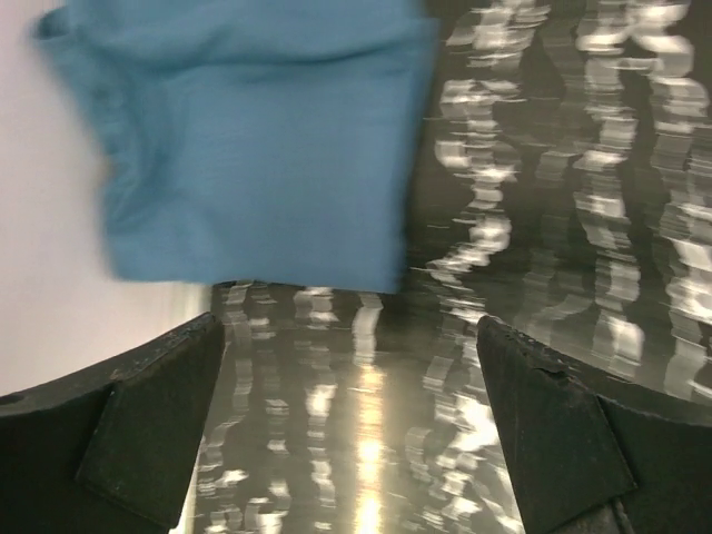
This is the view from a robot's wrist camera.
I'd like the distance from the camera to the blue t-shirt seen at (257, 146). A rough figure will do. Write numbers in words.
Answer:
Three hundred twenty-two millimetres.
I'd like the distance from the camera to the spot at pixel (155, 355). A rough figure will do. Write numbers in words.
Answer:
One hundred three millimetres.
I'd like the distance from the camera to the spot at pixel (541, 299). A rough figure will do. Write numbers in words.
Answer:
Three hundred thirty-seven millimetres.
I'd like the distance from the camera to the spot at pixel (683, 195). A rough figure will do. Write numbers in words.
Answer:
Three hundred twenty-seven millimetres.
